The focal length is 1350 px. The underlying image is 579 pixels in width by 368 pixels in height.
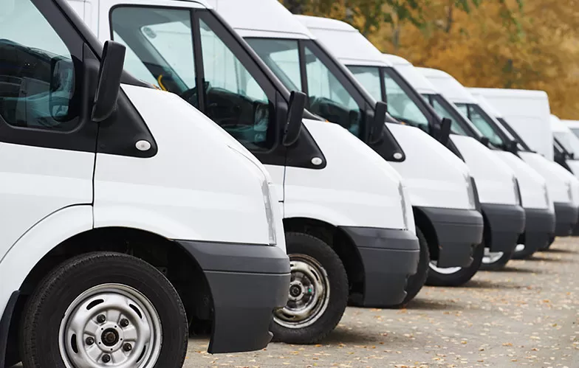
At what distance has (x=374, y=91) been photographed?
13453mm

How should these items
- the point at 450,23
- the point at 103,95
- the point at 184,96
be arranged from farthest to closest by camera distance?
the point at 450,23 → the point at 184,96 → the point at 103,95

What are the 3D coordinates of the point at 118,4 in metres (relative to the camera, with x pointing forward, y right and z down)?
(8.70, -1.10, -1.16)

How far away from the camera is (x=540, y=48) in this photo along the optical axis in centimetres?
3612

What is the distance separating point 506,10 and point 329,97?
16322mm

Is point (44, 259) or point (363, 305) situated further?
point (363, 305)

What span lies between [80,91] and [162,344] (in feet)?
4.05

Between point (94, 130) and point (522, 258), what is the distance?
14.3 meters

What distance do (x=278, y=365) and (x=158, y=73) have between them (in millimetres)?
2034

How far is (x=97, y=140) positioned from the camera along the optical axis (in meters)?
6.20

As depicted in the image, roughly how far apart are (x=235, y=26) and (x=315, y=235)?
6.21 ft

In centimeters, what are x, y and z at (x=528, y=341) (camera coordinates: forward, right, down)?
(1014, 180, 119)

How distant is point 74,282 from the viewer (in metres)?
6.11

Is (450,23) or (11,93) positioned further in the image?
(450,23)

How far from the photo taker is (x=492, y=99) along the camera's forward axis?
77.3 feet

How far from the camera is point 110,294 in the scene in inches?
244

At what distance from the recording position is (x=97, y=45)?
6.29 m

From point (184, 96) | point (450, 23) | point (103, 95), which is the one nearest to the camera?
point (103, 95)

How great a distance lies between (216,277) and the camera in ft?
21.1

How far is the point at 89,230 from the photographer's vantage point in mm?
6242

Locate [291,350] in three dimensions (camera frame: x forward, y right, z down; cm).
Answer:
(911, 1, 113)

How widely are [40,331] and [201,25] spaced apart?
10.3ft

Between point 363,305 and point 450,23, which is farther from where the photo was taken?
point 450,23
